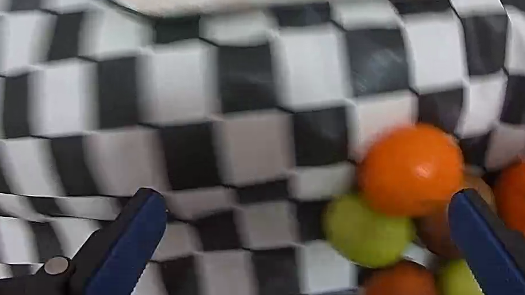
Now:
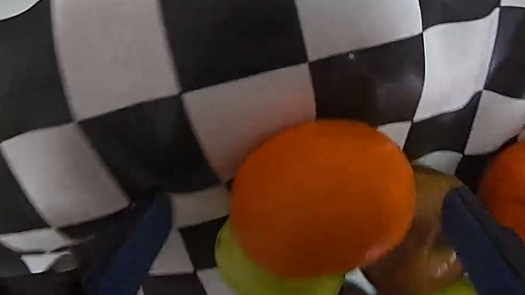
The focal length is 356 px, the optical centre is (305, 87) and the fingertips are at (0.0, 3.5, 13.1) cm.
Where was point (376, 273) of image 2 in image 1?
[429, 237]
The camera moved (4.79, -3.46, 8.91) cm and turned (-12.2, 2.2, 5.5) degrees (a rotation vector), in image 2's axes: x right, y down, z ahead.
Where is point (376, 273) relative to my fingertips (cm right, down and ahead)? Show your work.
Same point in image 1: (429, 237)
Lens distortion: large, but it mostly cancels out here
With the camera's turn undone = (429, 237) rotated by (12.2, -2.2, -5.5) degrees = (416, 142)
Disparity in y = 142 − 273 = -131 px
Pixels from centre = 142 − 87 = 55 px
Depth = (focal length × move down − pixels from centre × move ahead) / disparity = (356 × (-3.46) − 55 × 8.91) / (-131) = (-1231.76 − 490.05) / (-131) = -1721.81 / (-131) = 13.1 cm
Right of the camera ≈ 2.9 cm
Down from the camera ≈ 7.7 cm
From the fingertips = (right, down, depth) − fingertips = (2.9, 7.7, 13.1) − (0.0, 3.5, 13.1) = (2.9, 4.2, 0.0) cm
Would closing now pinch that exact spot? no
